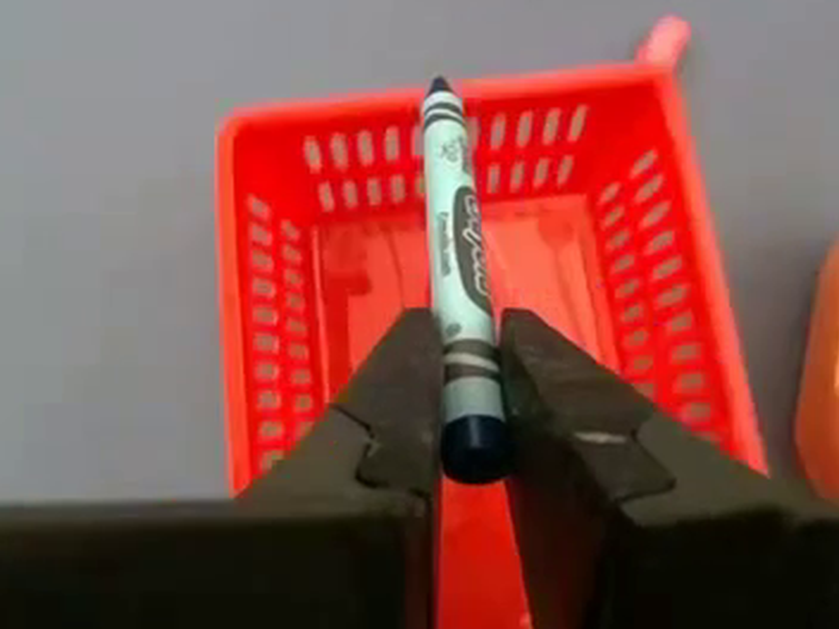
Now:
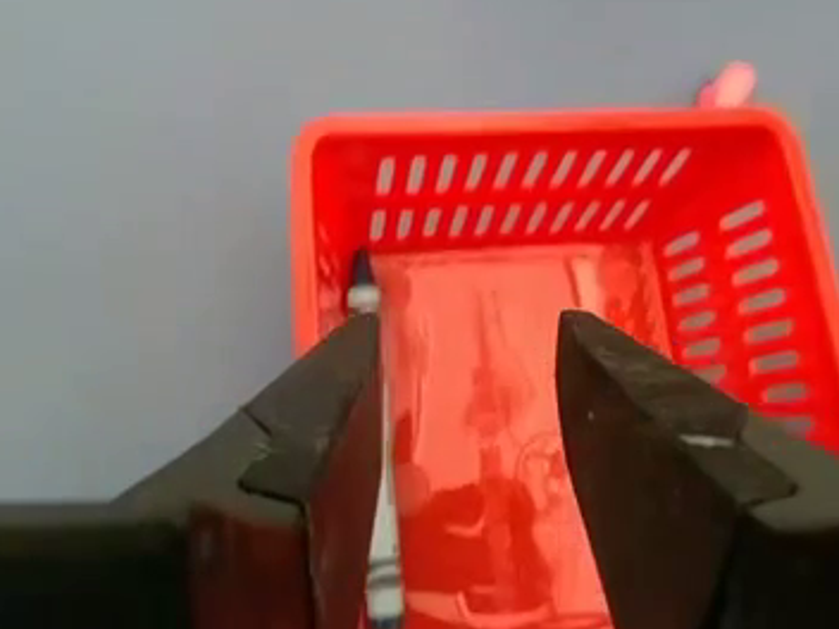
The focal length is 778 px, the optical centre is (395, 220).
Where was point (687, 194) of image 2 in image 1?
[598, 148]
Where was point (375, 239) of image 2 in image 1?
[328, 210]
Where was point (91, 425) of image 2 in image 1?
[102, 381]
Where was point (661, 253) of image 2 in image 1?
[595, 203]
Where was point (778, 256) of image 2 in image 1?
[669, 201]
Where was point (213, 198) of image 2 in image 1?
[194, 184]
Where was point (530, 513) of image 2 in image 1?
hidden
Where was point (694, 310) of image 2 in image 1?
[619, 255]
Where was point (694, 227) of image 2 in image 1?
[612, 178]
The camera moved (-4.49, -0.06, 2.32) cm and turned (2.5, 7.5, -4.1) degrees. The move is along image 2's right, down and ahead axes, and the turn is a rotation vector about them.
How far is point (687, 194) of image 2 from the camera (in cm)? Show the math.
Match in image 1: (598, 148)
Lens distortion: small
Corrected for the turn = (598, 148) rotated by (-2.5, -7.5, 4.1) degrees = (495, 194)
Disparity in x = 495 - 687 = -192 px
Pixels from centre = 495 - 395 = 100 px
Depth = (focal length × move right - pixels from centre × move ahead) / disparity = (778 × (-4.49) - 100 × 2.32) / (-192) = (-3493.22 - 232) / (-192) = -3725.22 / (-192) = 19.4 cm
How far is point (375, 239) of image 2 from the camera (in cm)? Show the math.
Match in image 1: (328, 210)
Lens distortion: small
Corrected for the turn = (328, 210) rotated by (-2.5, -7.5, 4.1) degrees = (223, 236)
Disparity in x = 223 - 375 = -152 px
Pixels from centre = 223 - 395 = -172 px
Depth = (focal length × move right - pixels from centre × move ahead) / disparity = (778 × (-4.49) - (-172) × 2.32) / (-152) = (-3493.22 - (-399.04)) / (-152) = -3094.18 / (-152) = 20.4 cm
